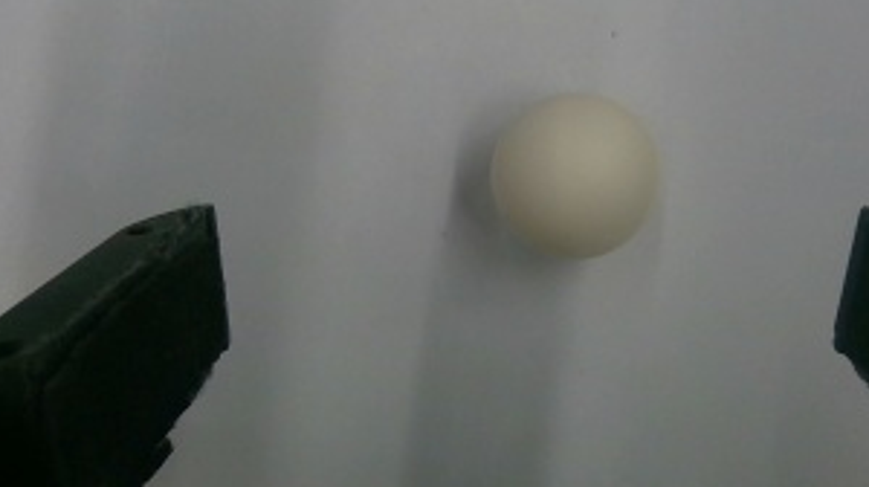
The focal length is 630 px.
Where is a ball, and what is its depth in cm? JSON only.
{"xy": [574, 175], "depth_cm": 14.0}
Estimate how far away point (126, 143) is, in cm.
17.7
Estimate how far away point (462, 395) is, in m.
0.172
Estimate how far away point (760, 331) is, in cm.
17.4
